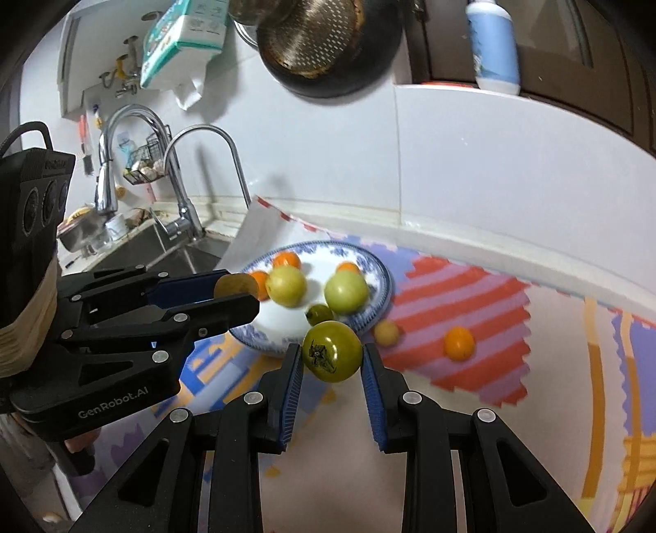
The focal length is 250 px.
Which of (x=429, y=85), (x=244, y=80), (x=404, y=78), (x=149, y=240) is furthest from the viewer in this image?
(x=149, y=240)

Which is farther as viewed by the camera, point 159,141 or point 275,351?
point 159,141

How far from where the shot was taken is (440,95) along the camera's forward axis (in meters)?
0.218

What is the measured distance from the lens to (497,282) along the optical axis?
286mm

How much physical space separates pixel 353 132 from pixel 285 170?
15.9 cm

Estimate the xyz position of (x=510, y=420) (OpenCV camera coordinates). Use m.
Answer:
(0.158, 0.122, 0.156)

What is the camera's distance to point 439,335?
0.810ft

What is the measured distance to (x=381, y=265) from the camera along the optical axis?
332 mm

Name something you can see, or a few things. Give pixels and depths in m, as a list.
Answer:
- small yellow fruit (386, 332): 0.238 m
- plate (379, 295): 0.290 m
- green tomato (332, 356): 0.103 m

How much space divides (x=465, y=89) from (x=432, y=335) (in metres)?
0.286

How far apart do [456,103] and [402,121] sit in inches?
3.07

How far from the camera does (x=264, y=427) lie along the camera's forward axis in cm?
6.7

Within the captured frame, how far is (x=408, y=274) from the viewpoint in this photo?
1.086ft

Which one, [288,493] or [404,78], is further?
[404,78]

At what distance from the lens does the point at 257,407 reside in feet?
0.233

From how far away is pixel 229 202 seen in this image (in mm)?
563

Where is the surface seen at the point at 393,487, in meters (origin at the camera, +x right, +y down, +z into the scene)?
(0.046, 0.153, 0.139)

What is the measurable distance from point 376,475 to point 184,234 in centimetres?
63.0
